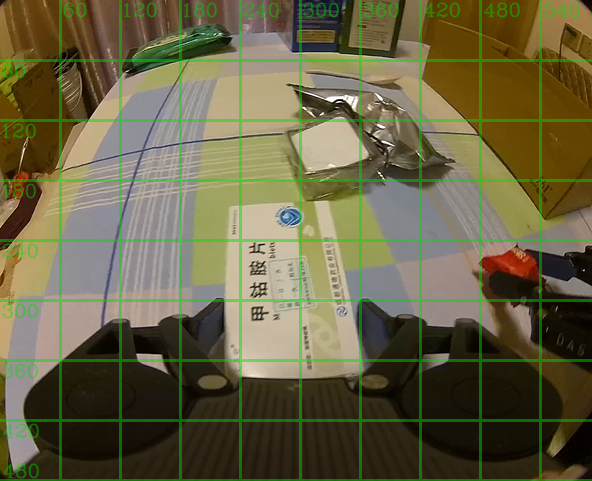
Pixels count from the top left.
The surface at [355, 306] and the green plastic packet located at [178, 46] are 53.6 cm apart.
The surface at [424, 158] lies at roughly 21.9 cm from the camera.
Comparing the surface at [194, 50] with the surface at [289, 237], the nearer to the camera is the surface at [289, 237].
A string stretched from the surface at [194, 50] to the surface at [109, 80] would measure 115.6 cm.
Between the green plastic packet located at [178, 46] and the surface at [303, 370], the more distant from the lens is the green plastic packet located at [178, 46].
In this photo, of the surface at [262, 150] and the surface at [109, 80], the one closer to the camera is the surface at [262, 150].
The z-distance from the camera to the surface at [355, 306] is 17.7 cm.
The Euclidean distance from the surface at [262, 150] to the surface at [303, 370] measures 21.6 cm.
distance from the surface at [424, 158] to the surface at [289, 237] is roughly 14.7 cm
